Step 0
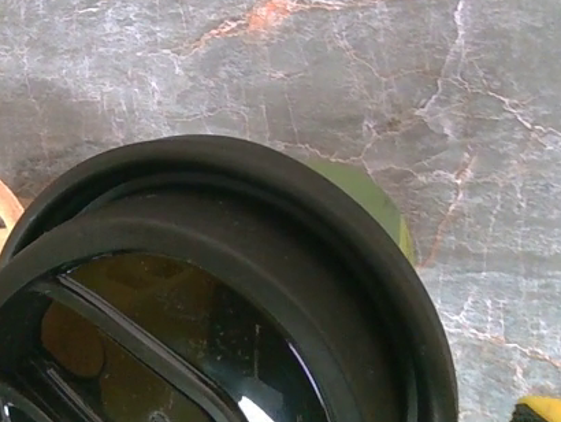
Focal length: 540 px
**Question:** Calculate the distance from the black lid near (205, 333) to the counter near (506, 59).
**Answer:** Roughly 136 mm.

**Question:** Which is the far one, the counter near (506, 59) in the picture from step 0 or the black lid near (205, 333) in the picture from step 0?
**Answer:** It would be the counter.

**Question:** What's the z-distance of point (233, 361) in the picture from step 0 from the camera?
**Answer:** The depth is 79 mm.

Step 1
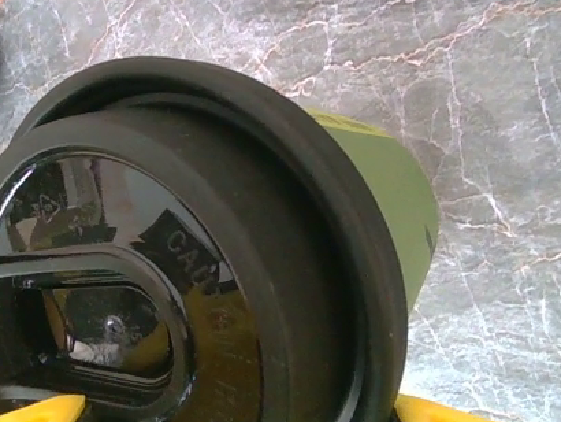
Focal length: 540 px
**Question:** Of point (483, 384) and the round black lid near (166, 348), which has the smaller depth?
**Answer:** The round black lid near (166, 348) is closer to the camera.

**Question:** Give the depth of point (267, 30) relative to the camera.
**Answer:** Looks like 194 mm.

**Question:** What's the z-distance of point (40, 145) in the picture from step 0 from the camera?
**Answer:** It's 222 mm away.

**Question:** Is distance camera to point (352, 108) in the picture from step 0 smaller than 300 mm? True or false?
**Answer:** true

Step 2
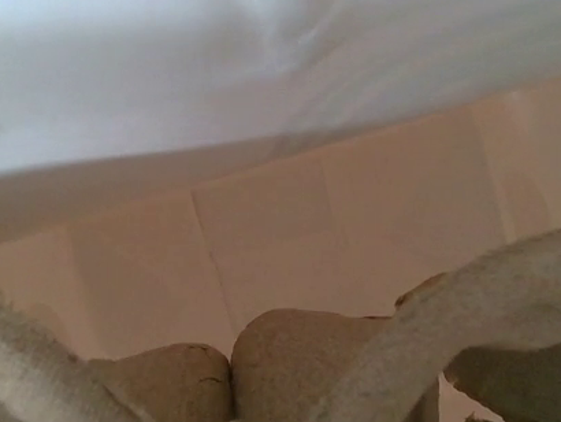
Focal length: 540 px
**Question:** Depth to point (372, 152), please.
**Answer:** I'd say 257 mm.

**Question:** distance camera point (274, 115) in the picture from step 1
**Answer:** That's 81 mm.

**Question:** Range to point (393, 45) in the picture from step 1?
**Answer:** It's 176 mm away.

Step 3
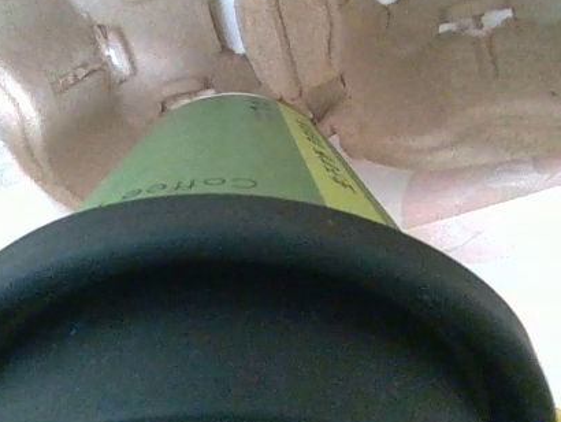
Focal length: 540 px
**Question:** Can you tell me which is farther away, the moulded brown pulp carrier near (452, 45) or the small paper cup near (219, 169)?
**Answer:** I think the moulded brown pulp carrier.

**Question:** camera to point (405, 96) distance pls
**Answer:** Depth: 161 mm.

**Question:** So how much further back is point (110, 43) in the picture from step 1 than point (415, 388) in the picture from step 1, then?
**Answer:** Looks like 36 mm.

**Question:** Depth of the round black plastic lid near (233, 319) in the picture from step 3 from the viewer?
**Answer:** About 52 mm.

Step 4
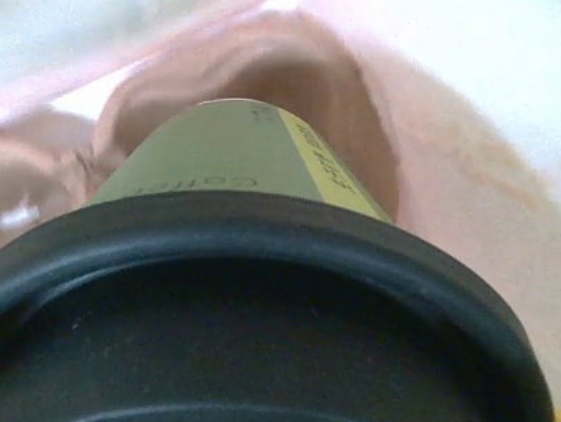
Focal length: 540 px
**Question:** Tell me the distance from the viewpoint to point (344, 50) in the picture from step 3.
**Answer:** Depth: 153 mm.

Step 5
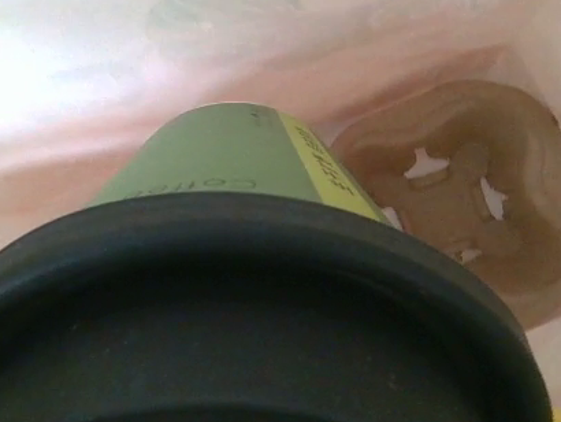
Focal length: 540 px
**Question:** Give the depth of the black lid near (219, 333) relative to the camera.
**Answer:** Around 52 mm.

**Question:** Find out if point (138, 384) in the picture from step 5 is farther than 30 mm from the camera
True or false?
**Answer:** true

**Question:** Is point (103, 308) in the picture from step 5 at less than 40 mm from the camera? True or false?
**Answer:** false

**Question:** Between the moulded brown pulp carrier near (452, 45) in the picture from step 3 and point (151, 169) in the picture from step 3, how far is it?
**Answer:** Straight line: 105 mm.

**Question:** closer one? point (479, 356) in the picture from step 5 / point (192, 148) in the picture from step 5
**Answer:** Point (479, 356) in the picture from step 5 sits closer.

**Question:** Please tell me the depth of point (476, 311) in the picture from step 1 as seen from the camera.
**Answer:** It's roughly 178 mm from the lens.

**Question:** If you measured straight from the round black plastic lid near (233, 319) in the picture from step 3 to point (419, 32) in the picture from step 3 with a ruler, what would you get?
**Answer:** About 125 mm.

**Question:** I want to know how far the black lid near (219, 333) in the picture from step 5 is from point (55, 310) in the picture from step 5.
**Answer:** Close to 20 mm.

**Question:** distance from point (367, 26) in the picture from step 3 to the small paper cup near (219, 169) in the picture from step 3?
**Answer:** About 91 mm apart.

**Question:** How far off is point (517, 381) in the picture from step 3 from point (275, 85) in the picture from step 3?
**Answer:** The distance is about 112 mm.

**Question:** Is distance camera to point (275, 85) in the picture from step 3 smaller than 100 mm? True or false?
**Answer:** false

